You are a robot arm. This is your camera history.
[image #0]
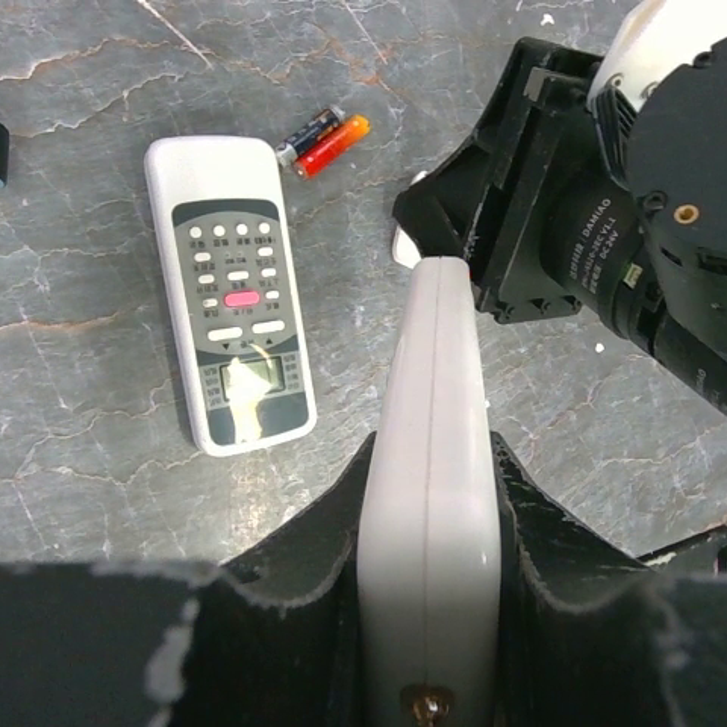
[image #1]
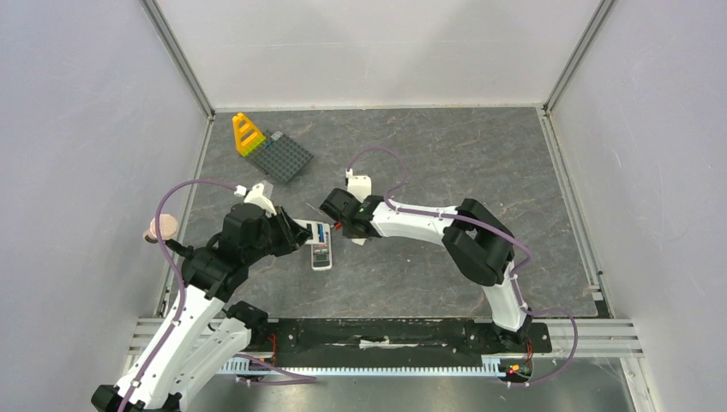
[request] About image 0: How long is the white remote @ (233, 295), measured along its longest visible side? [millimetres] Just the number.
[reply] 132
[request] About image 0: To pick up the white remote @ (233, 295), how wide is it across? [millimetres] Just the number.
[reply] 52
